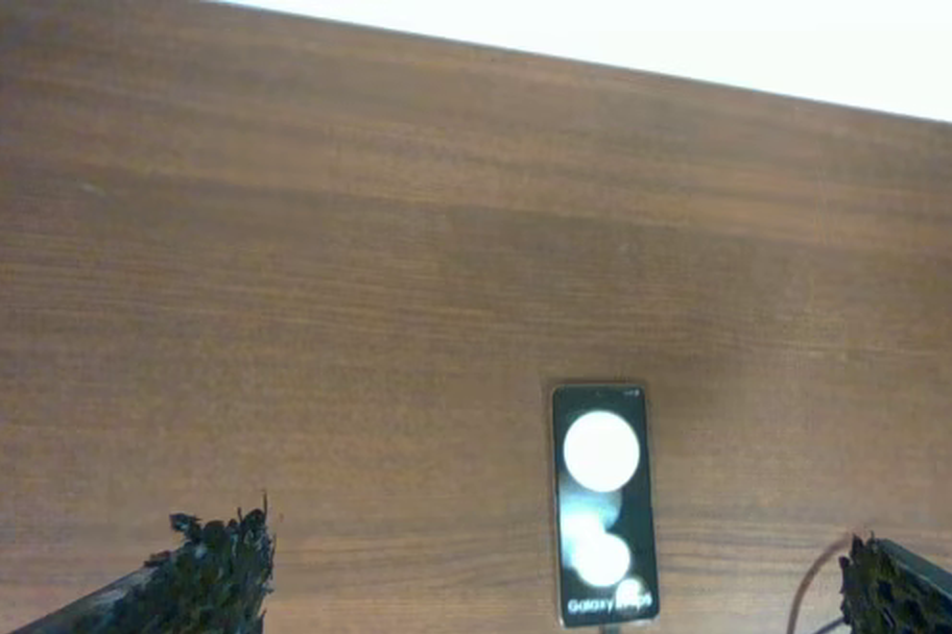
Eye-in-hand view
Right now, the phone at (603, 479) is 357 millimeters from the gripper tips.
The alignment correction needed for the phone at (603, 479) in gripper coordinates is 25 millimeters to the right and 209 millimeters down.
